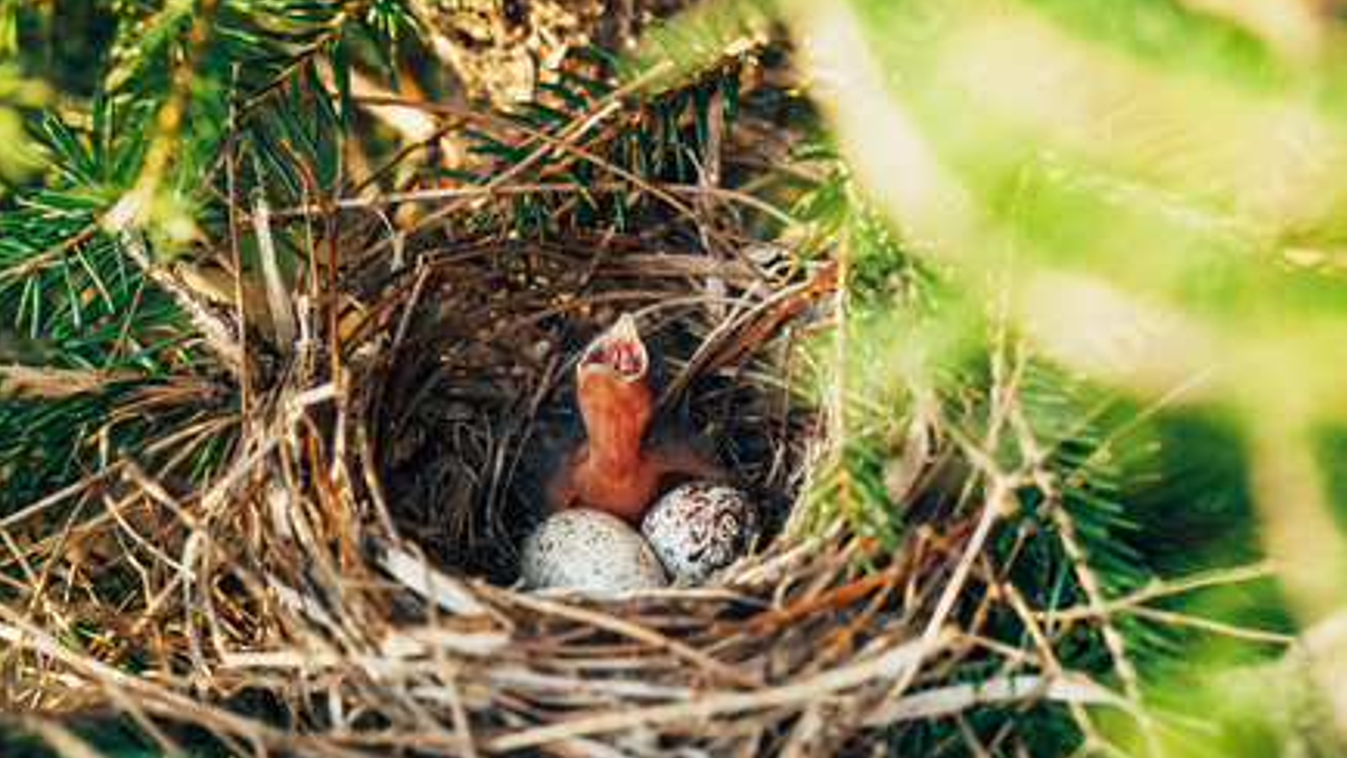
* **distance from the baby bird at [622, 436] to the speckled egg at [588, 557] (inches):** 0.8
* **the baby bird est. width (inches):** 0.9
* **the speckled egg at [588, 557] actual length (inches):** 0.7
